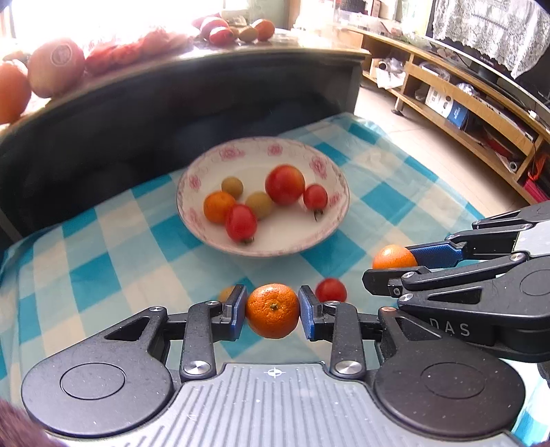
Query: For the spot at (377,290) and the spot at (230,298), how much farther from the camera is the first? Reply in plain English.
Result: Approximately 0.041 metres.
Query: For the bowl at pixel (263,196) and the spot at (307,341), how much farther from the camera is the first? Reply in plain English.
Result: Approximately 0.060 metres.
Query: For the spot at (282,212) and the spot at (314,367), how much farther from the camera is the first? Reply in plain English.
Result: Approximately 0.214 metres.
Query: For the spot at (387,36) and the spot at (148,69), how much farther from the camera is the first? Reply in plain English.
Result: Approximately 0.815 metres.
